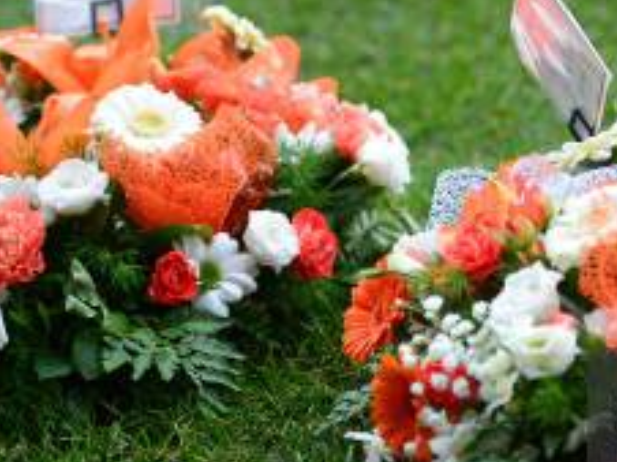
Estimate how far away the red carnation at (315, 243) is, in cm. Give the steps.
Edge pixels: (314, 209), (317, 279)
Physical size ≈ 12.7 cm
Apparent size = sqrt((317 - 314)^2 + (279 - 209)^2) = 70 px
Focal length ≈ 1950 px
Depth = focal length * physical size / apparent size = 1950 * 12.7 / 70 = 353.8 cm
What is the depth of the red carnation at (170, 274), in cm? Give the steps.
Edge pixels: (172, 249), (172, 307)
Physical size ≈ 9.9 cm
Apparent size = 307 - 249 = 58 px
Depth = focal length * physical size / apparent size = 1950 * 9.9 / 58 = 332.8 cm
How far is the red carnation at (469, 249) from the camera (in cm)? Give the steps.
Edge pixels: (449, 231), (497, 268)
Physical size ≈ 9.2 cm
Apparent size = sqrt((497 - 449)^2 + (268 - 231)^2) = 61 px
Depth = focal length * physical size / apparent size = 1950 * 9.2 / 61 = 294.1 cm
